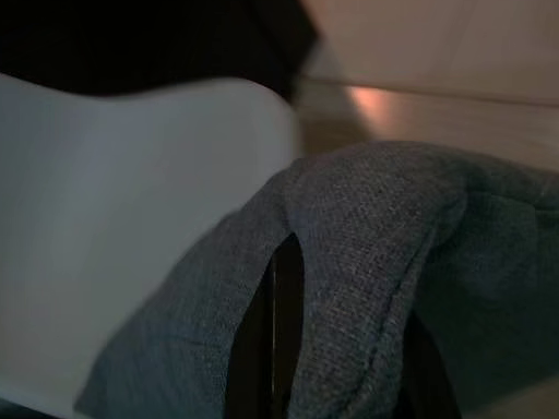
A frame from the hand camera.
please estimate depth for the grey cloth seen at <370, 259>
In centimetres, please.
7.3cm or so.

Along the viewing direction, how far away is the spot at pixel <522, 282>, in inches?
4.8in.

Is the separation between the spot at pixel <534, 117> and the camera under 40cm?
Nope

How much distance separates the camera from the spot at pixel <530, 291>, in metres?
Around 0.125m.

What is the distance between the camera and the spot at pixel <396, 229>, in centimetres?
Roughly 7.6cm.

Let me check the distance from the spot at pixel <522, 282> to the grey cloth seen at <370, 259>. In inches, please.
Somewhere around 2.8in.

